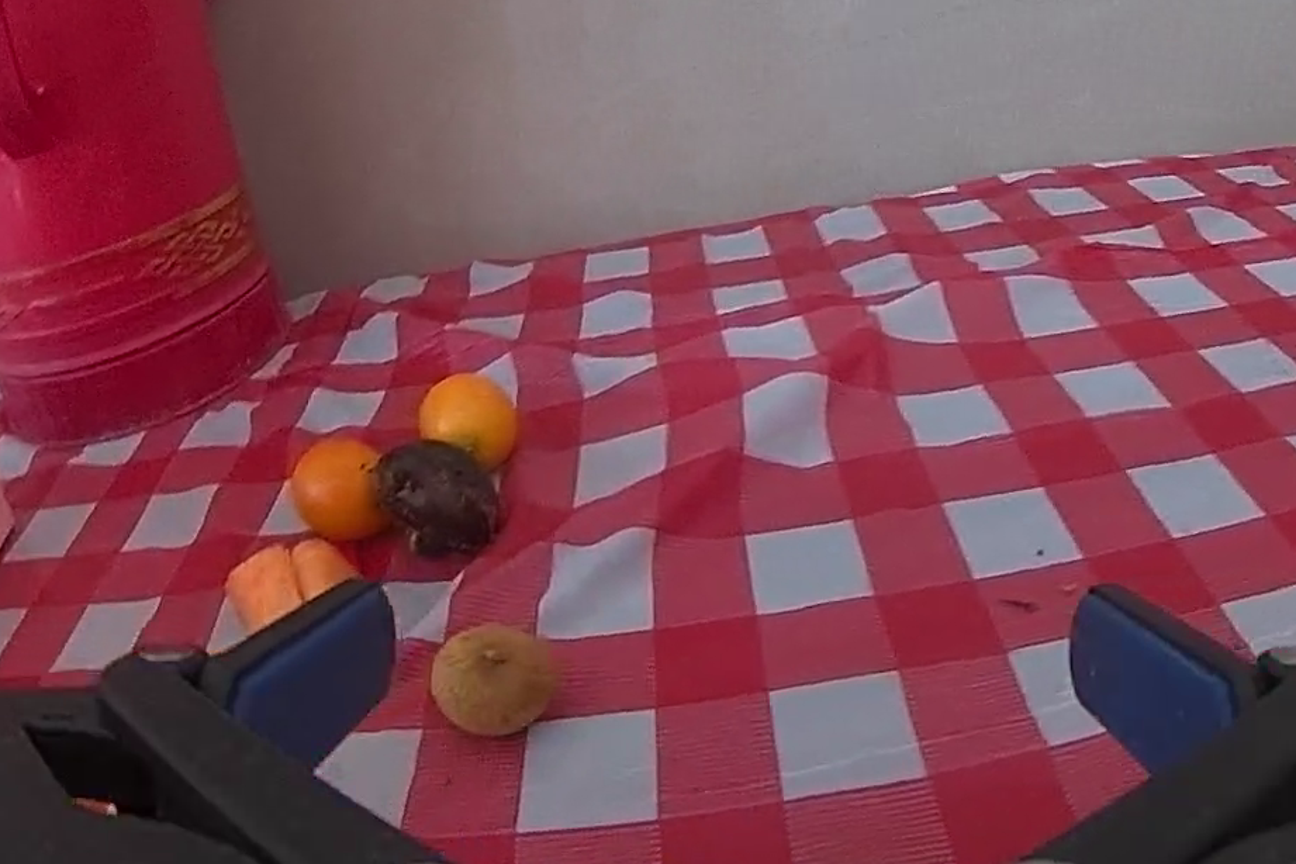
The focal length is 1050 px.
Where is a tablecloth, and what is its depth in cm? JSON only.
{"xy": [1255, 432], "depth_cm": 29.5}
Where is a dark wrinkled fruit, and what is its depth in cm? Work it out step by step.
Location: (439, 498)
Edge pixels: (401, 445), (481, 549)
Size in pixels = √((481 - 401)² + (549 - 445)²) = 131 px
Physical size ≈ 3.7 cm
Distance = focal length · physical size / size in pixels = 1050 · 3.7 / 131 = 29.7 cm
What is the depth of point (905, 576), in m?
0.258
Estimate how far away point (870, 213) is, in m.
0.504
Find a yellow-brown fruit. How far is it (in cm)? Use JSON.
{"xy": [496, 678], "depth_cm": 21.3}
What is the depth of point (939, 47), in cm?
51.6
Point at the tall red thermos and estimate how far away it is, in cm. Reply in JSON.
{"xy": [73, 52], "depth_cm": 32.9}
